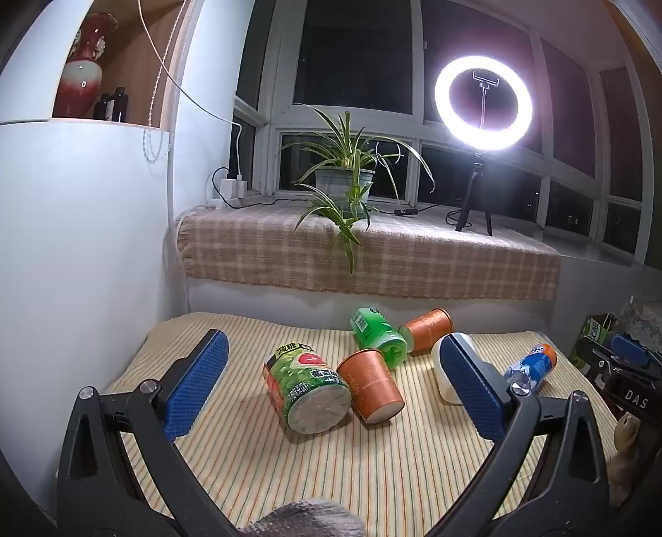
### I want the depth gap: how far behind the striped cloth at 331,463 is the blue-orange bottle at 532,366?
0.06 m

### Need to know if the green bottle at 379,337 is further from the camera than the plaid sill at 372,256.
no

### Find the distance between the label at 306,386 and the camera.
0.23 m

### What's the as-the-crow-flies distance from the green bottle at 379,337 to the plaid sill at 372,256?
0.17 m

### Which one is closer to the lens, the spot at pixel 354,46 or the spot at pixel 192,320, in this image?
the spot at pixel 192,320

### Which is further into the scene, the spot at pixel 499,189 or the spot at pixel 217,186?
the spot at pixel 499,189

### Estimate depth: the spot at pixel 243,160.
1.01 m

